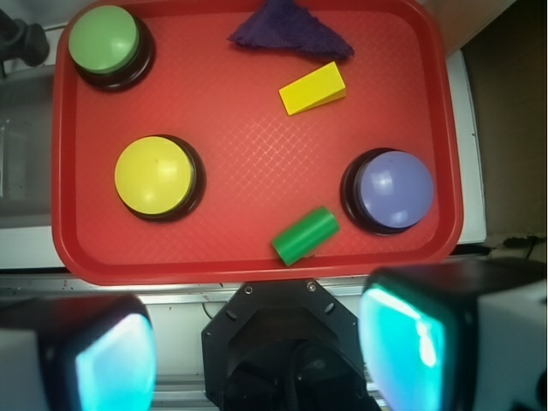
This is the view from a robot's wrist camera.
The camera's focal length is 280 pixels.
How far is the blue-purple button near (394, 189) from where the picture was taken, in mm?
About 244mm.

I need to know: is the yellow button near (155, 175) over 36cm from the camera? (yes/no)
no

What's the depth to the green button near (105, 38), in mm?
251mm.

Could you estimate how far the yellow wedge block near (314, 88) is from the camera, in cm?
It's 26.9cm away.

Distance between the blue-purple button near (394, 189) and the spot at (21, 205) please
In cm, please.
Around 37.9cm, point to point.

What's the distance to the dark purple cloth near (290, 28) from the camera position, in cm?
Its depth is about 27.2cm.

